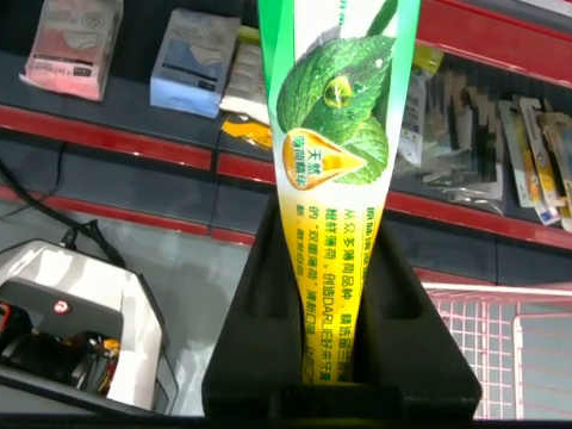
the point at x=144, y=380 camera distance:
84.9 centimeters
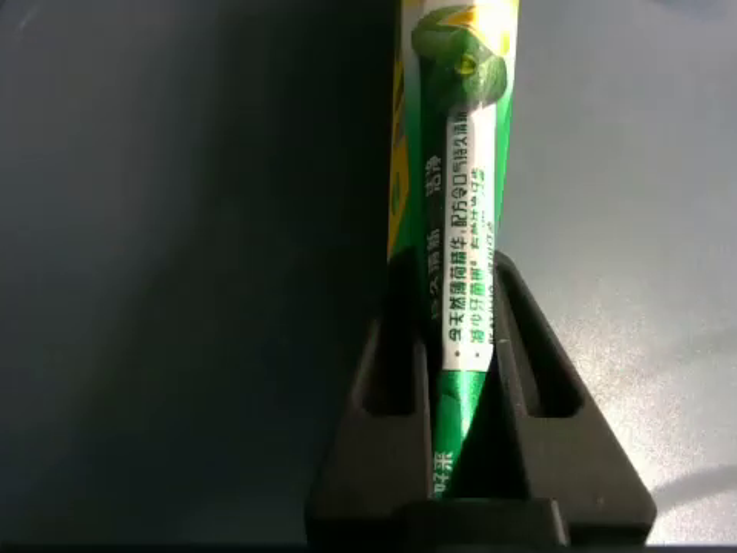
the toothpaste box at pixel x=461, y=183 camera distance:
9.8 centimeters
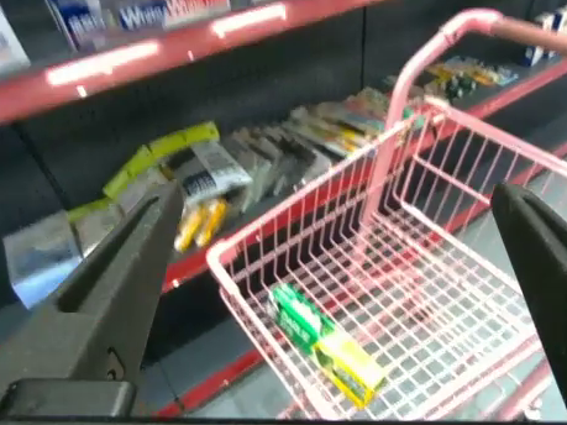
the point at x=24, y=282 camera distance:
77.3 centimeters
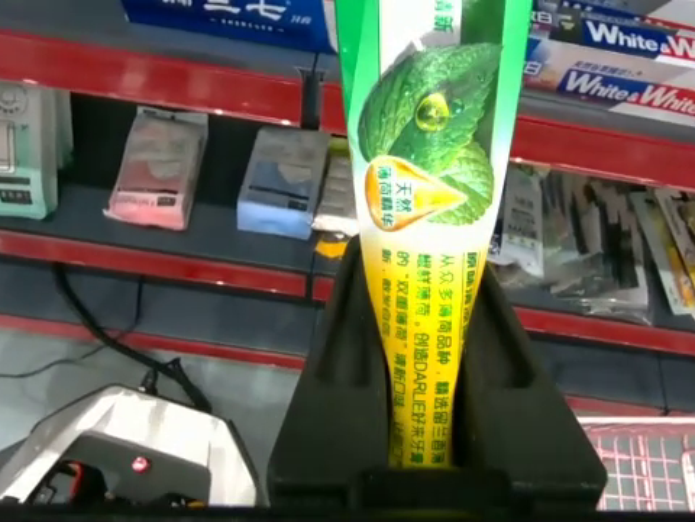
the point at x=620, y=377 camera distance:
113.8 centimeters
